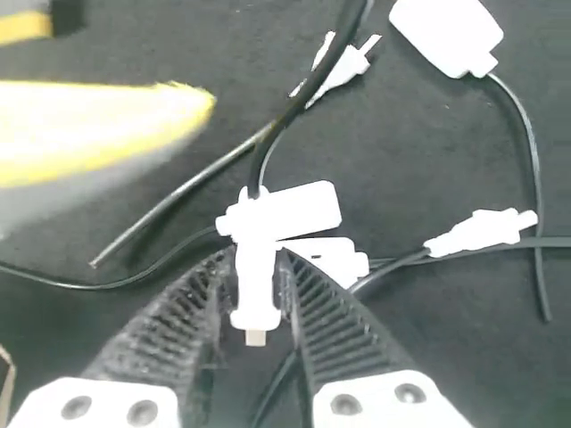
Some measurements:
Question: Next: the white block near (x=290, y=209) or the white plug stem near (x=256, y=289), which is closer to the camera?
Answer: The white plug stem

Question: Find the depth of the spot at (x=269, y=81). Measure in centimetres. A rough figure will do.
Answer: About 21 centimeters

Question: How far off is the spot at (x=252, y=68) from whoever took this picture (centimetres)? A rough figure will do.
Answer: About 21 centimeters

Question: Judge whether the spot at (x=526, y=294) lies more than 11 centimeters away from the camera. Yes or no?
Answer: Yes

